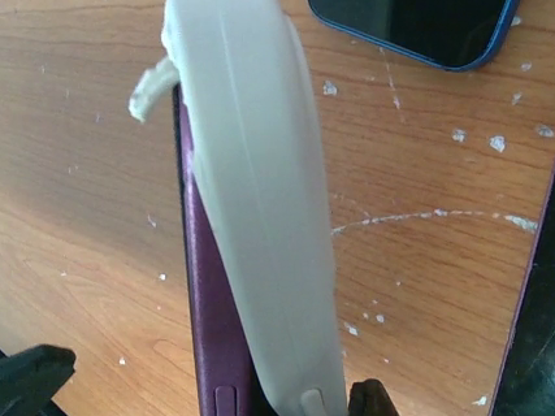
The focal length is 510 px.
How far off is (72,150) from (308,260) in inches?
11.84

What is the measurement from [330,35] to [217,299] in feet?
0.441

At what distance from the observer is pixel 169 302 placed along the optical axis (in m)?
0.284

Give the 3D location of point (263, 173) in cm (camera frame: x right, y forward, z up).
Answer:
(-0.1, 5.7, 0.4)

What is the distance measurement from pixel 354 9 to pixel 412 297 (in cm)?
9.8

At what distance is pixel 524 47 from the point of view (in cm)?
13.5

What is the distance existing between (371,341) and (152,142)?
0.150m

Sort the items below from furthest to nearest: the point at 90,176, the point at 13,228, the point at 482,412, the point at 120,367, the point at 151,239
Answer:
the point at 13,228 > the point at 120,367 > the point at 90,176 > the point at 151,239 > the point at 482,412

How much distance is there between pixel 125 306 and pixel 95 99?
124mm

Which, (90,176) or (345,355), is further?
(90,176)

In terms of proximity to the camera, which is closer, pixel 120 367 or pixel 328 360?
pixel 328 360

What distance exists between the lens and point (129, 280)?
310 millimetres

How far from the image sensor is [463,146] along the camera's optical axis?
0.152 m

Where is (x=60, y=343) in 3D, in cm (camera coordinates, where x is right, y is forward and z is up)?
(-16.8, 40.5, -10.6)

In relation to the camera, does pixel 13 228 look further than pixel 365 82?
Yes

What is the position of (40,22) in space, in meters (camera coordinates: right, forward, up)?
(-0.143, 0.324, 0.112)

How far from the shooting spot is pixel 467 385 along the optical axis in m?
0.165

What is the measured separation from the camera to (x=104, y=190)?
31.0 cm

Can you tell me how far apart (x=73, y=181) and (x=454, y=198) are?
0.257 meters

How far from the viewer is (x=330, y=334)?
0.066 metres

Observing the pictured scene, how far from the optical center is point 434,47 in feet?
0.479

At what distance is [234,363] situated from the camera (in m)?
0.072

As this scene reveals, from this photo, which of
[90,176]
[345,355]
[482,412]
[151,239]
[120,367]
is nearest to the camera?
[482,412]
